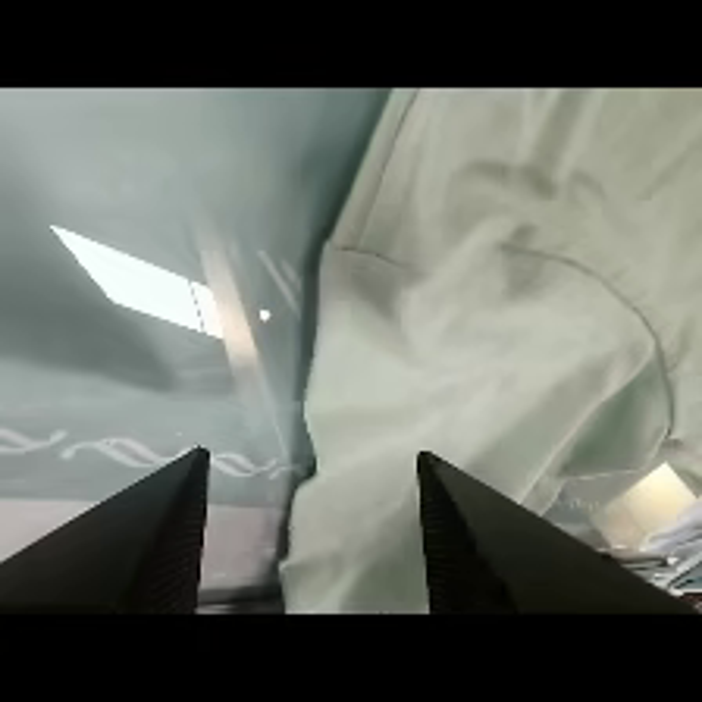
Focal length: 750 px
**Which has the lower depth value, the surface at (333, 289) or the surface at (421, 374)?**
surface at (333, 289)

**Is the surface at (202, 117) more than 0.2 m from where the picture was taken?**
No

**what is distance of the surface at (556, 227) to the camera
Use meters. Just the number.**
0.196

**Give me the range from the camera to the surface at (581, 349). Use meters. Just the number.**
0.256

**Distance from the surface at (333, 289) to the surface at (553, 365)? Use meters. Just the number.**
0.116

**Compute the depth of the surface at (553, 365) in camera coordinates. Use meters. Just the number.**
0.257

